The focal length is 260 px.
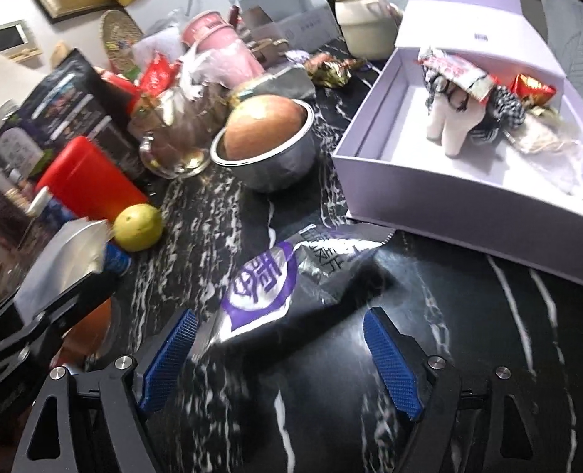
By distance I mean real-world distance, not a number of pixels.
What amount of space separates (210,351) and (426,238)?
174mm

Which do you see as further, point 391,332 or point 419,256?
point 419,256

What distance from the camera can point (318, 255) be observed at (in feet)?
0.447

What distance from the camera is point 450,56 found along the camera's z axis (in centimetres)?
17.5

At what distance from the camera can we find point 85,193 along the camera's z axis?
0.219 meters

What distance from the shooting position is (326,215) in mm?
201

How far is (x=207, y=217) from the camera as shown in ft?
0.849

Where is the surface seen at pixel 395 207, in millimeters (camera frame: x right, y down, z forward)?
(66, -19, 153)

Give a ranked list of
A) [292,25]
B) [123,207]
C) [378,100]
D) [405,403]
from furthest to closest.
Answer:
[292,25], [123,207], [378,100], [405,403]

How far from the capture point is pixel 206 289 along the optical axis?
8.04 inches

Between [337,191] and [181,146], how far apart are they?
0.726 ft

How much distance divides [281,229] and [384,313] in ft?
0.396

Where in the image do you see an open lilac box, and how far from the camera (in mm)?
(406,200), 142 mm

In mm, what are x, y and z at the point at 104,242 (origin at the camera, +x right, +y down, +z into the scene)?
(-101, 3, 111)

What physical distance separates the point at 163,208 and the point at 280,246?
0.233 m

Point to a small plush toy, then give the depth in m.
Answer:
(450,121), 0.161 m

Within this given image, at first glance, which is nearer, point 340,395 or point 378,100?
point 340,395

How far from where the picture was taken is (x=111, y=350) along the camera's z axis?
0.673ft

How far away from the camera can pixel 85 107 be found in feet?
0.793
